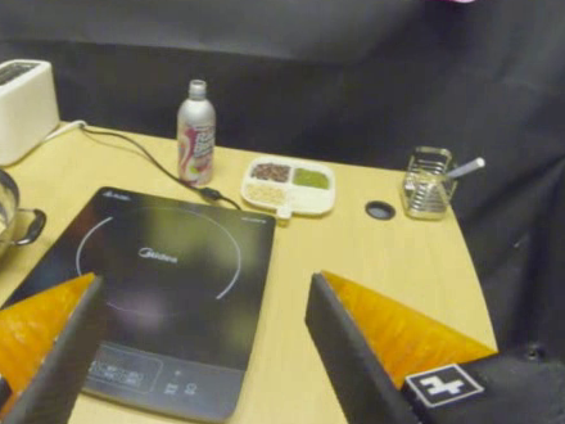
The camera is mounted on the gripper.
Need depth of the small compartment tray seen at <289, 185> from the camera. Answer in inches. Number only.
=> 28.4
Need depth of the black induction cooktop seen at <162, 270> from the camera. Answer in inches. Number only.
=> 18.9
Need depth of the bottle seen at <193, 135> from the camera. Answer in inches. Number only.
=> 25.5
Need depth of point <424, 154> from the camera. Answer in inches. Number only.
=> 26.6
